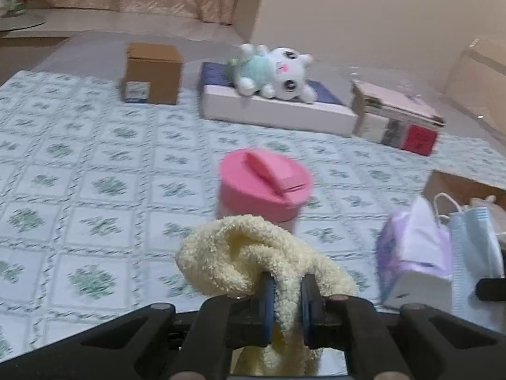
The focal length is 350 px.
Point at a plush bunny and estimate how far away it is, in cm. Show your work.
Location: (274, 74)
Edge pixels: (229, 67), (305, 76)
Size in the image = √((305 − 229)² + (76 − 67)²) = 77 px
Real size ≈ 16.8 cm
Distance = focal length × real size / size in the image = 350 × 16.8 / 77 = 76.4 cm
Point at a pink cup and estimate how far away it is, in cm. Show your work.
Location: (264, 184)
Edge pixels: (220, 179), (309, 196)
Size in the image = √((309 − 220)² + (196 − 179)²) = 91 px
Real size ≈ 8.0 cm
Distance = focal length × real size / size in the image = 350 × 8.0 / 91 = 30.8 cm
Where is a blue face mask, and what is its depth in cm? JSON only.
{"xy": [477, 255], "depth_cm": 26.5}
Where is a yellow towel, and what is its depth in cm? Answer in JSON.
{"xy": [225, 255], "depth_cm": 15.9}
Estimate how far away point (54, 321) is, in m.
0.26
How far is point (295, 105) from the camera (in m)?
0.75
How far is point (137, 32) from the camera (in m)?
1.37
